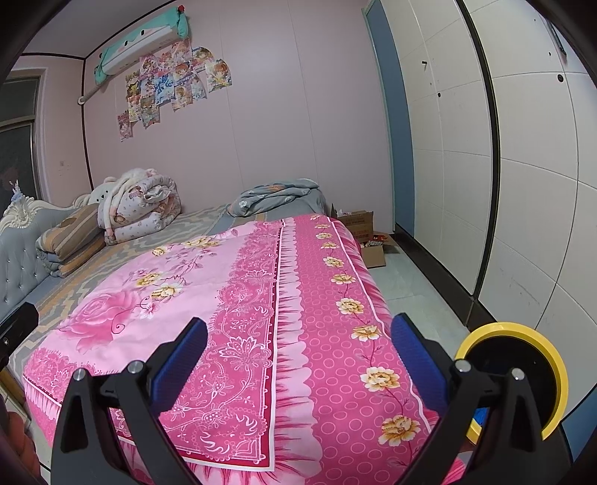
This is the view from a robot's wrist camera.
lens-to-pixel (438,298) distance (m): 1.16
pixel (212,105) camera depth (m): 1.46
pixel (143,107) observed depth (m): 1.39
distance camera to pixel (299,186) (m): 1.51
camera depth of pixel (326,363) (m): 0.29
